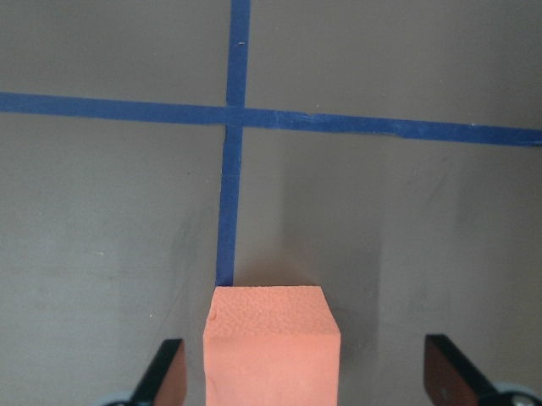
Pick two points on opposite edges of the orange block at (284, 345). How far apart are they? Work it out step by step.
True span ≈ 5.7 cm
Edge pixels: (204, 345), (339, 345)
Apparent span = 339 − 204 = 135 px
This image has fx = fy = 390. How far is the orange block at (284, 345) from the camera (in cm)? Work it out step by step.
Distance from the camera = focal length × true span ÷ apparent span = 390 × 5.7 ÷ 135 = 16.5 cm
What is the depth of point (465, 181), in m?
0.217
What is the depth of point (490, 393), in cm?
10.9
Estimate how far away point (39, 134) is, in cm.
20.6
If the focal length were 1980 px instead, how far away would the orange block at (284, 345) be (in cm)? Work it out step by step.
Distance from the camera = focal length × true span ÷ apparent span = 1980 × 5.7 ÷ 135 = 83.6 cm
